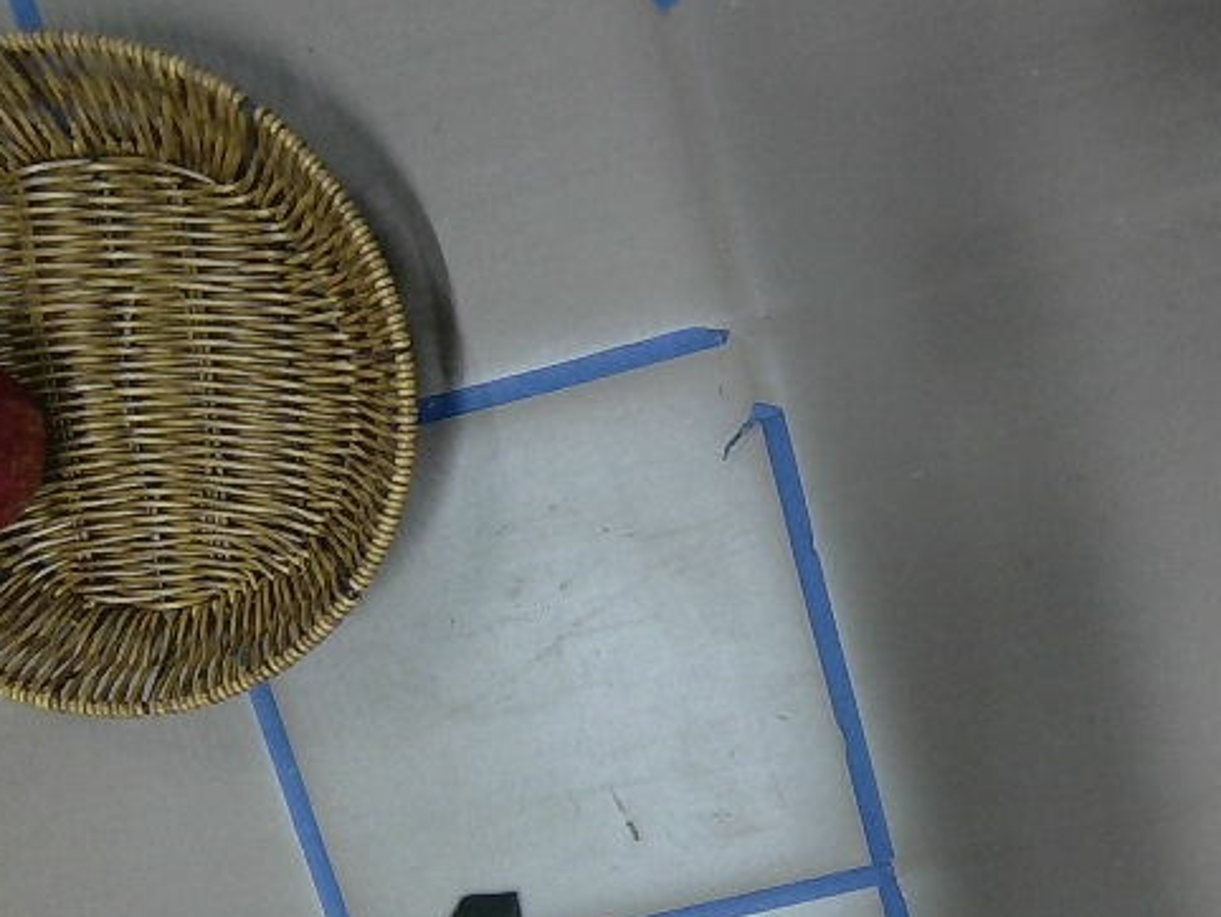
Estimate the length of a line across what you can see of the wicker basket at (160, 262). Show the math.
Physical size ≈ 23.8 cm
Opposite edges: (179, 59), (179, 710)
Size in the image = 710 − 59 = 651 px
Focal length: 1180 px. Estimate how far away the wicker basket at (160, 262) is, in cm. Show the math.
Distance from the camera = focal length × physical size / size in the image = 1180 × 23.8 / 651 = 43.1 cm
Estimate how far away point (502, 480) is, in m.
0.475
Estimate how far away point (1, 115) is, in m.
0.433
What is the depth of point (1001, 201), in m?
0.448
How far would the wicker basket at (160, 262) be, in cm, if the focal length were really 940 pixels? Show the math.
Distance from the camera = focal length × physical size / size in the image = 940 × 23.8 / 651 = 34.4 cm
